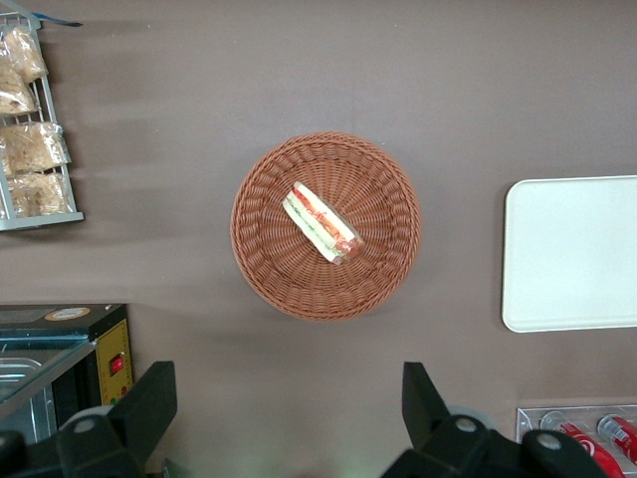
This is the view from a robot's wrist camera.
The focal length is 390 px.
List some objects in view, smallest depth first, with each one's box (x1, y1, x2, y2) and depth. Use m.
- black yellow toaster oven: [0, 304, 133, 443]; 0.486 m
- plastic bagged bread: [1, 25, 48, 85]; 0.522 m
- plastic bagged bread: [0, 137, 13, 178]; 0.533 m
- wrapped sandwich: [283, 181, 364, 265]; 0.541 m
- plastic bagged bread: [0, 121, 70, 173]; 0.542 m
- gray wire rack: [0, 0, 84, 232]; 0.552 m
- plastic bagged bread: [16, 173, 73, 215]; 0.562 m
- brown wicker basket: [231, 132, 421, 321]; 0.597 m
- white rectangular tray: [503, 175, 637, 333]; 0.637 m
- white rectangular tray: [516, 404, 637, 477]; 0.679 m

